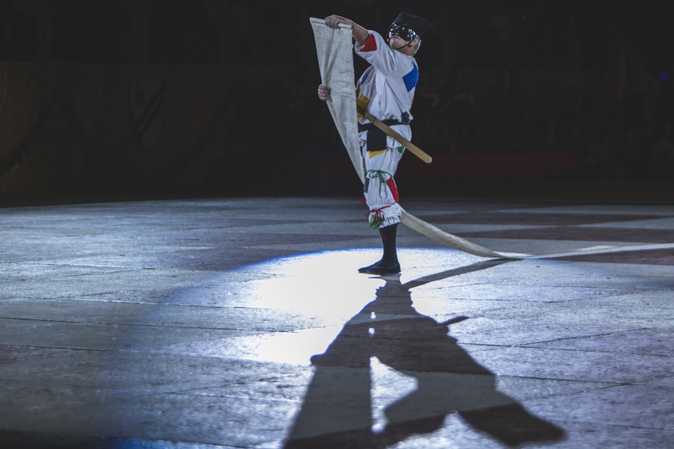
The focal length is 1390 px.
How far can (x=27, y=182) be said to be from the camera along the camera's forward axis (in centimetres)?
2417

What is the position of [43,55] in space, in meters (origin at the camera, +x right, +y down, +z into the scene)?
(-5.04, -2.90, 23.93)

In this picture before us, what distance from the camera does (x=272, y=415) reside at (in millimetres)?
6051

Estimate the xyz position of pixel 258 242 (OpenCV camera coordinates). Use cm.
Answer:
(-80, 18, 1428)

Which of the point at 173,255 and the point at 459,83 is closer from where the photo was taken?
the point at 173,255

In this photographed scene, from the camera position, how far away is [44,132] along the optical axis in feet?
79.9

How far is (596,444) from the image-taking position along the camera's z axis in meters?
5.48

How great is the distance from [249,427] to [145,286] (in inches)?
193

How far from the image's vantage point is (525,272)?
11485 mm

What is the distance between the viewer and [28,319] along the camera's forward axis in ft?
29.1

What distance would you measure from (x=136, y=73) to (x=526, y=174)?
8.99 meters

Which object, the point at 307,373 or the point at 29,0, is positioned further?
the point at 29,0

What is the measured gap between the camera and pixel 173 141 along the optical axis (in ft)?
85.7

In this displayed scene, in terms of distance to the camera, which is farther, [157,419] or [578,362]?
[578,362]

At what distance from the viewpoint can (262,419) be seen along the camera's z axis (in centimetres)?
597

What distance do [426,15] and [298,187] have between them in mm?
6592

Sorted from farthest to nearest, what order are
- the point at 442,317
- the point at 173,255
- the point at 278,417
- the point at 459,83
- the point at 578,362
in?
1. the point at 459,83
2. the point at 173,255
3. the point at 442,317
4. the point at 578,362
5. the point at 278,417

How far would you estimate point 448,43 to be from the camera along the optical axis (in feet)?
99.9

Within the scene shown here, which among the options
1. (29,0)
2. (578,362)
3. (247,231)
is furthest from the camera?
(29,0)

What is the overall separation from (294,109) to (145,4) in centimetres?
354

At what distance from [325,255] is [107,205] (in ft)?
26.9

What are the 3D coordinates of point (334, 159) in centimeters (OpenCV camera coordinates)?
(-4, -122, 2618)

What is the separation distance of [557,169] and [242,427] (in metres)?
25.1
